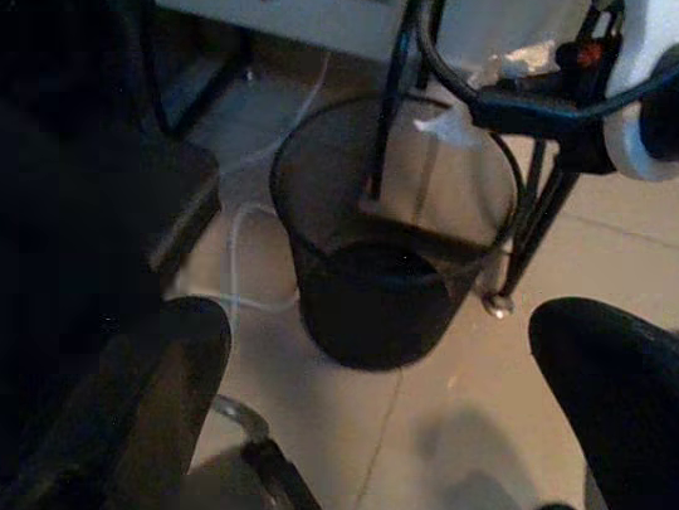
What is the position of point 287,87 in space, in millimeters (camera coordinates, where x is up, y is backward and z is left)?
(312, -960, 97)

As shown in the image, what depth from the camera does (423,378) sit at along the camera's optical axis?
71.2 centimetres

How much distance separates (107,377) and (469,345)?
0.72m

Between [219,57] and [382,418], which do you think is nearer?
[382,418]

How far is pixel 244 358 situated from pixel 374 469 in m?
0.23

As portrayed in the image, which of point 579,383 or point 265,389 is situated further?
point 265,389

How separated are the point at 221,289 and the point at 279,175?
0.28 metres

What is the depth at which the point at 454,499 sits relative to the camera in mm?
623

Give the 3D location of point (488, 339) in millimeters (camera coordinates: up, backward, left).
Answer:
(-125, -742, -220)

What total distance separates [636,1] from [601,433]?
0.18m

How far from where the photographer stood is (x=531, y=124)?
0.21m

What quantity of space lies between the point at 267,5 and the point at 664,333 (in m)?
0.62

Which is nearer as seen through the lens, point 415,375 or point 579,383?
point 579,383

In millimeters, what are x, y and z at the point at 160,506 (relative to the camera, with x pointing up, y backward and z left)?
(-36, -71, 26)

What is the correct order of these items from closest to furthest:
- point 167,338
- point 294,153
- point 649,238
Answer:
1. point 167,338
2. point 294,153
3. point 649,238

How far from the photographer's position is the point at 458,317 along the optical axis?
0.76 meters

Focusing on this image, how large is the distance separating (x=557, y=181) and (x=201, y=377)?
584 millimetres

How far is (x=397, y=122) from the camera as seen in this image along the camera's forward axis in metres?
0.63

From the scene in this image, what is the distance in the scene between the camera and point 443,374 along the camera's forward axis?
28.18 inches

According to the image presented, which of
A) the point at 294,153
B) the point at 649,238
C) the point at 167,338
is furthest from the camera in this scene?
the point at 649,238

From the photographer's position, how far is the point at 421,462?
64.8 cm

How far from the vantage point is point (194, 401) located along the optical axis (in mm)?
83

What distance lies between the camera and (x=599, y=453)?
0.08m
